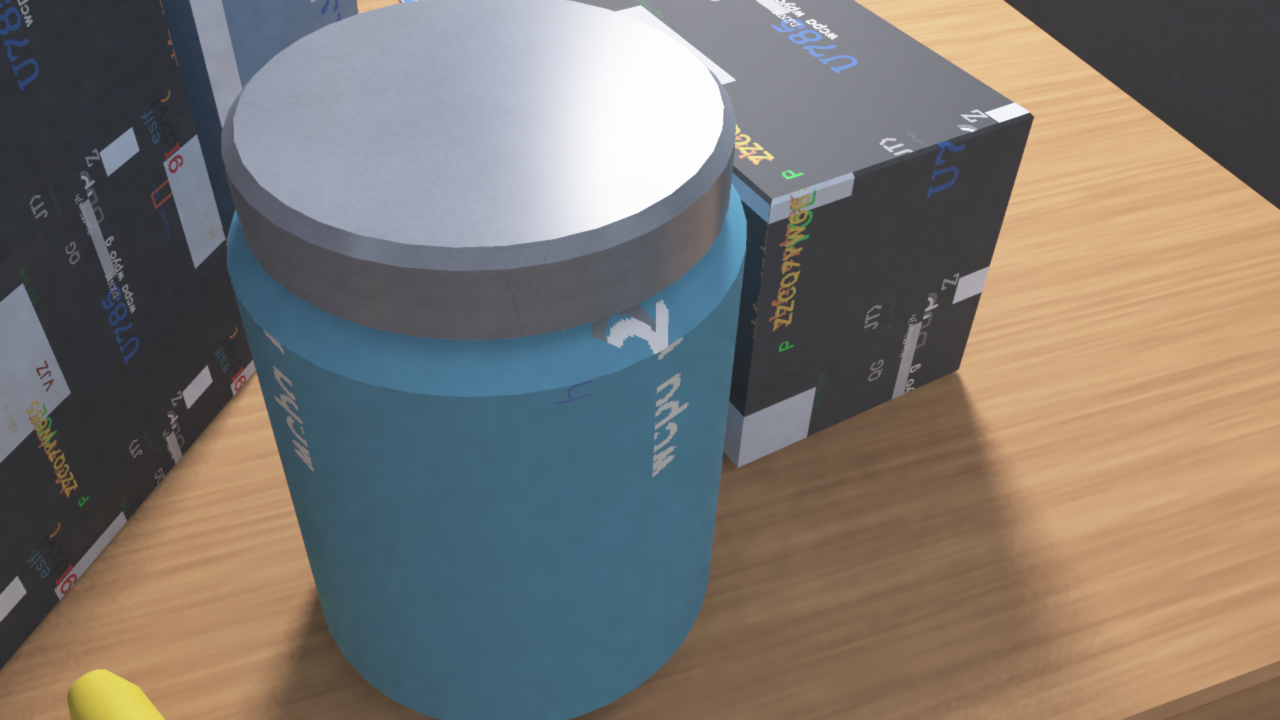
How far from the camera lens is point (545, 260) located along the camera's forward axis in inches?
5.41

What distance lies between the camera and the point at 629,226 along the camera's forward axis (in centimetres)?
14.1

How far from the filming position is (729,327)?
6.72 inches

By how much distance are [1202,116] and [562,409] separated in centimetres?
44.1

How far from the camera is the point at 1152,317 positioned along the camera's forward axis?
0.982 ft

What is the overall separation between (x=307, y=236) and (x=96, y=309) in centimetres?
9.8

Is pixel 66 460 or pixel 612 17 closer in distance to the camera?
pixel 612 17

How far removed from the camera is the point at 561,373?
0.148 meters

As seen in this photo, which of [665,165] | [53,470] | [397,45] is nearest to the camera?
[665,165]

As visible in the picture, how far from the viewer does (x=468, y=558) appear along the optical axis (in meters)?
0.169

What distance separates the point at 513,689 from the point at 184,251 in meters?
0.116

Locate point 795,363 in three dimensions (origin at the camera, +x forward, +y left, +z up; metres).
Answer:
(0.242, -0.033, -0.001)

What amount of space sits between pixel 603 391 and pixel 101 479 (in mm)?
130

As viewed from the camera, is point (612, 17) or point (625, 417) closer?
point (625, 417)

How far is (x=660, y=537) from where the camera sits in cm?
18.3

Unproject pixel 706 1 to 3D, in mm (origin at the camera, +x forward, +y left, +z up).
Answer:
(266, -15, 83)

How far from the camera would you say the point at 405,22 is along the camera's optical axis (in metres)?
0.178

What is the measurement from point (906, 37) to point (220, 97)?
0.505ft

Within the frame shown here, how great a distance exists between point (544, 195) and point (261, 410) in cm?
14.7

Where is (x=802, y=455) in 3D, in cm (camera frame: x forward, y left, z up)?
(26.0, -3.7, -2.2)

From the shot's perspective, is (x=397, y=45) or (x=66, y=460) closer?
(x=397, y=45)

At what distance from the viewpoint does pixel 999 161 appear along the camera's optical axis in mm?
236

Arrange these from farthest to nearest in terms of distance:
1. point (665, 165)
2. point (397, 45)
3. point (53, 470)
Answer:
point (53, 470), point (397, 45), point (665, 165)
